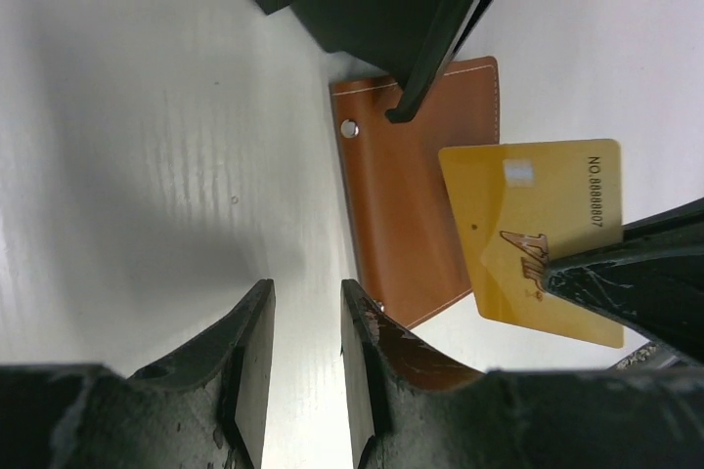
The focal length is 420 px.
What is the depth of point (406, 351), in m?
0.084
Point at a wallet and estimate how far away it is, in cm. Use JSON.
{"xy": [405, 234], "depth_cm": 17.0}
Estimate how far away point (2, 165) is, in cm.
10.6
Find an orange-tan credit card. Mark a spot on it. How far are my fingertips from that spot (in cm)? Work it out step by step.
Where the fingertips would meet: at (307, 288), depth: about 14.9 cm
Orange-tan credit card: at (535, 191), depth: about 13.4 cm
Forward = object depth - fingertip depth = 13.4 - 14.9 = -1.5 cm
Right of the fingertips: about 7.3 cm
Down from the fingertips: about -3.3 cm
Distance = sqrt(forward^2 + right^2 + down^2) = sqrt((-1.5)^2 + 7.3^2 + (-3.3)^2) = 8.2 cm
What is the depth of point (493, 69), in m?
0.176
